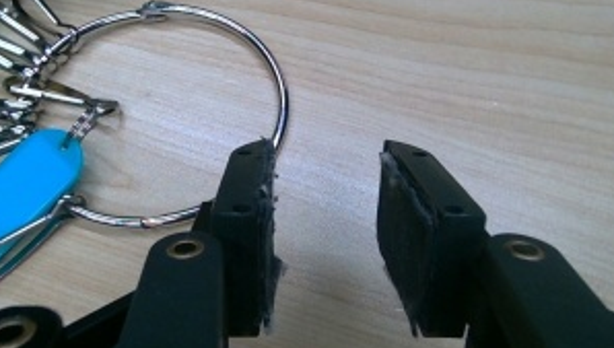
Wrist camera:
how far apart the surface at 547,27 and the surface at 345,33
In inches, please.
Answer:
3.1
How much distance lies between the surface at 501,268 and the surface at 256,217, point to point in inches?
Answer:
1.5
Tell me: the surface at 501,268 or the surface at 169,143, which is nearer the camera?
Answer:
surface at 501,268
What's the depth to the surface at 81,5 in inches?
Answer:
6.6
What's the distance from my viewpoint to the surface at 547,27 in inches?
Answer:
6.9
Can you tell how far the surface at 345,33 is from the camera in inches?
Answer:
6.6
